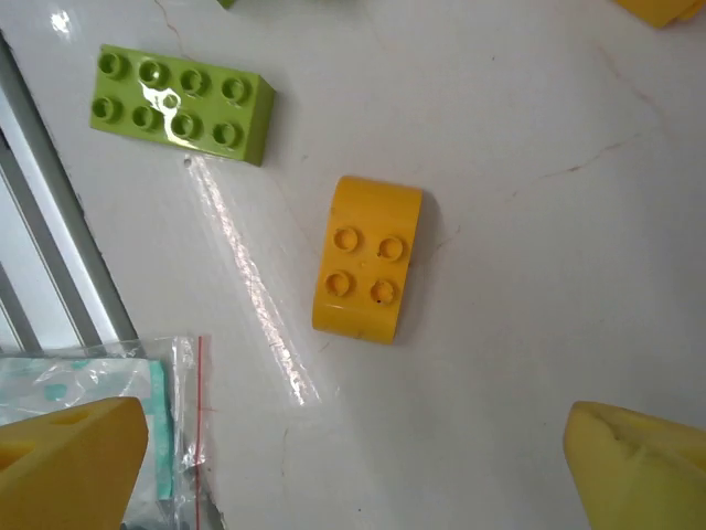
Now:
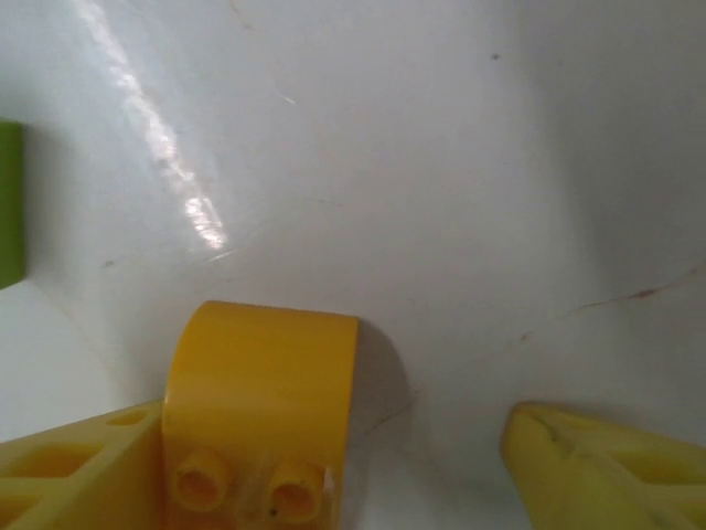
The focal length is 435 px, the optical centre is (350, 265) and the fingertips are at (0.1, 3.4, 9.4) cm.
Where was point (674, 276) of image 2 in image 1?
[587, 159]
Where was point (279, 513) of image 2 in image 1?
[381, 255]
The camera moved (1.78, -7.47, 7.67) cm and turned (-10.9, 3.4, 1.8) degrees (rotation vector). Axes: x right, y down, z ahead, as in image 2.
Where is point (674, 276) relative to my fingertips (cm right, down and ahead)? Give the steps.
Match in image 1: (587, 159)
Lens distortion: small
Corrected for the turn = (587, 159) rotated by (10.9, -3.4, -1.8) degrees = (564, 63)
Shift in y = 63 − 276 = -213 px
Pixels from centre = 63 − 265 = -202 px
Depth = (focal length × move down − pixels from centre × move ahead) ÷ shift = (435 × (-7.47) − (-202) × 7.67) ÷ (-213) = (-3249.45 − (-1549.34)) ÷ (-213) = -1700.11 ÷ (-213) = 8.0 cm
Right of the camera = (x − centre x) × depth ÷ focal length = (674 − 350) × 8.0 ÷ 435 = 6.0 cm
Down from the camera = (y − centre y) × depth ÷ focal length = (276 − 265) × 8.0 ÷ 435 = 0.2 cm
From the fingertips = (right, down, depth) − fingertips = (6.0, 0.2, 8.0) − (0.1, 3.4, 9.4) = (5.9, -3.2, -1.4) cm
Between the fingers? no
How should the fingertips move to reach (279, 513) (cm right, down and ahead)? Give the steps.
Match in image 1: (381, 255)
Lens distortion: small
Corrected for the turn = (381, 255) rotated by (10.9, -3.4, -1.8) degrees = (354, 170)
Shift in y = 170 − 513 = -343 px
Pixels from centre = 170 − 265 = -95 px
Depth = (focal length × move down − pixels from centre × move ahead) ÷ shift = (435 × (-7.47) − (-95) × 7.67) ÷ (-343) = (-3249.45 − (-728.65)) ÷ (-343) = -2520.8 ÷ (-343) = 7.3 cm
Right of the camera = (x − centre x) × depth ÷ focal length = (279 − 350) × 7.3 ÷ 435 = -1.2 cm
Down from the camera = (y − centre y) × depth ÷ focal length = (513 − 265) × 7.3 ÷ 435 = 4.2 cm
From the fingertips = (right, down, depth) − fingertips = (-1.2, 4.2, 7.3) − (0.1, 3.4, 9.4) = (-1.3, 0.8, -2.1) cm
Between the fingers? yes
